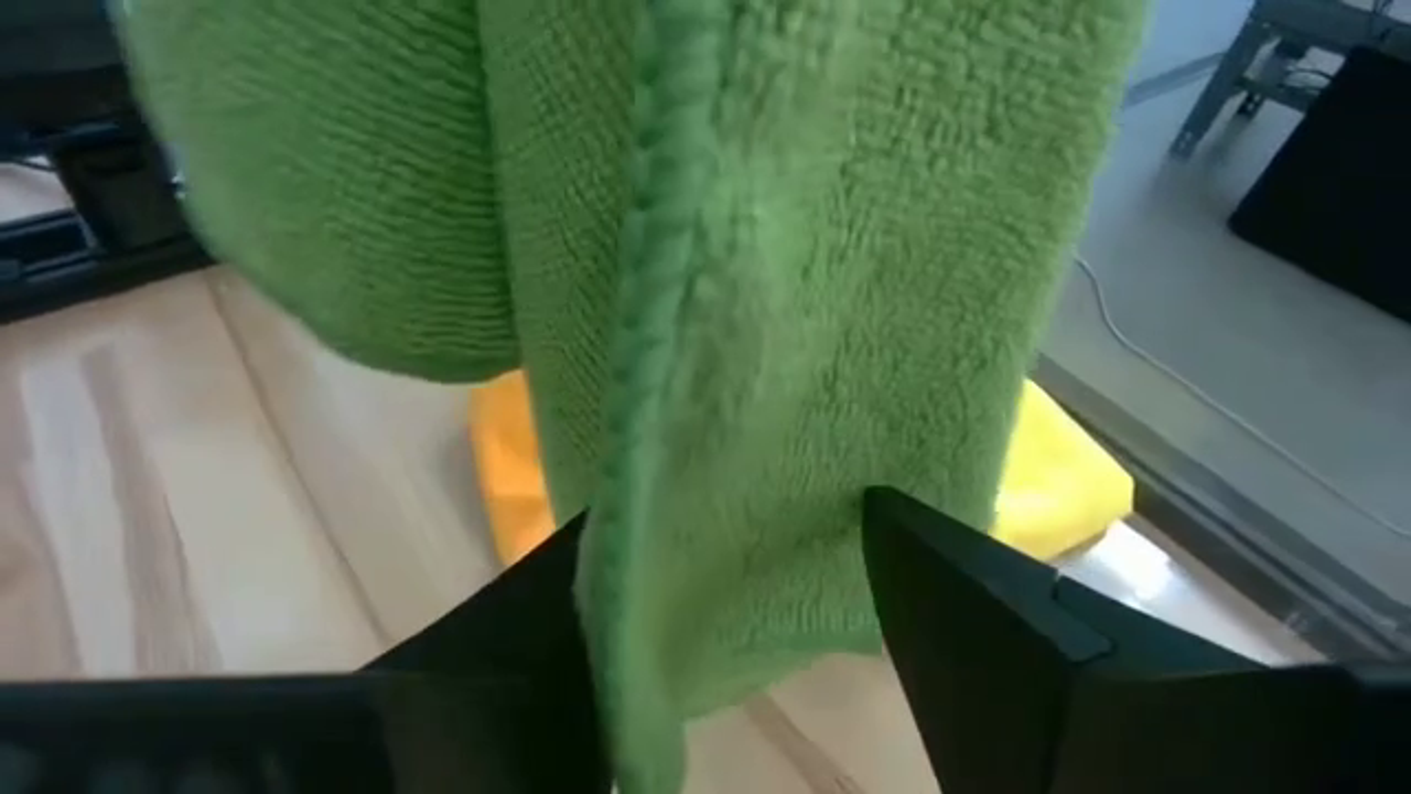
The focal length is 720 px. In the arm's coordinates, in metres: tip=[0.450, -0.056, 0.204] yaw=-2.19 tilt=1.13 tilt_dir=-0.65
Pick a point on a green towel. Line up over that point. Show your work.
Green towel: pixel (702, 206)
Spot straight below the gripper: (770, 520)
Gap right in the picture ≈ -0.014 m
Gap up in the picture ≈ -0.001 m
Picture right, in the arm's axes = (cos(yaw), sin(yaw)) = (cos(-2.19), sin(-2.19)) = (-0.580, -0.814)
Picture up, in the arm's axes = (-sin(yaw), cos(yaw)) = (0.814, -0.580)
Move = gap right · picture right + gap up · picture up = -0.014 · (-0.580, -0.814) + (-0.001) · (0.814, -0.580) = (0.007, 0.012) m
Target = tip + move = (0.450, -0.056) + (0.007, 0.012) = (0.457, -0.044) m
Distance to move = √(0.007² + 0.012²) = 0.014 m
Lined up before the move (within 0.02 m)? 0.014 < 0.02, so yes
